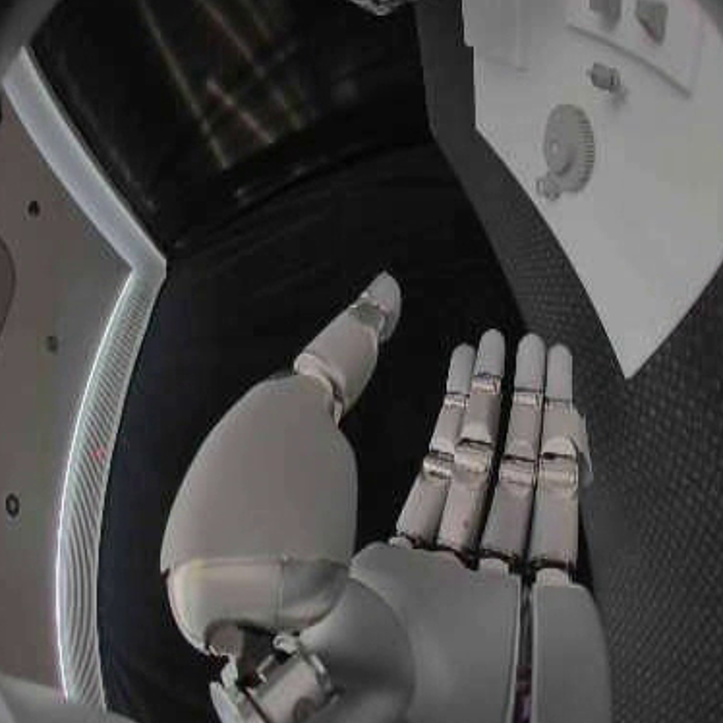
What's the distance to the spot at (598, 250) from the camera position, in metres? 0.152 metres
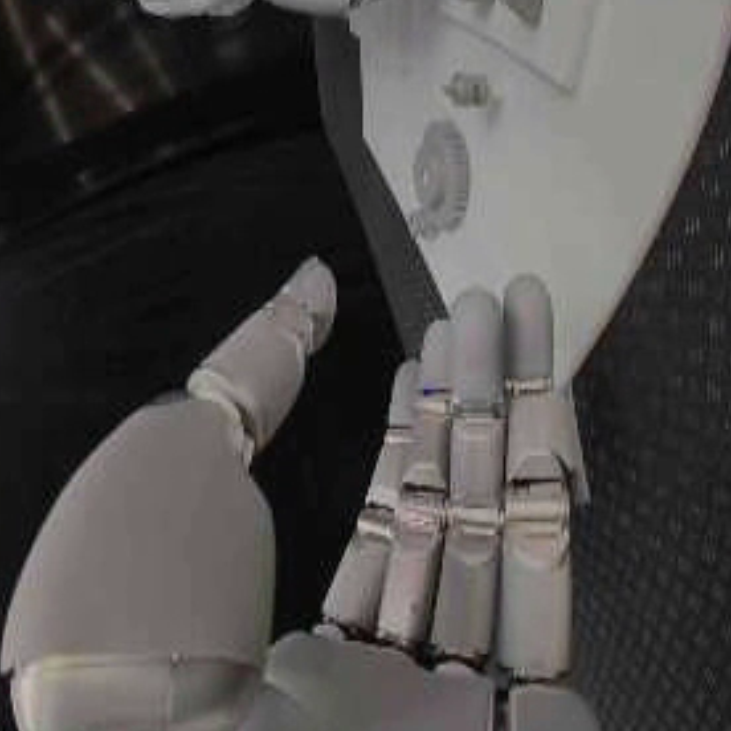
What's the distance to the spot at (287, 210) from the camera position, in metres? 1.257 metres
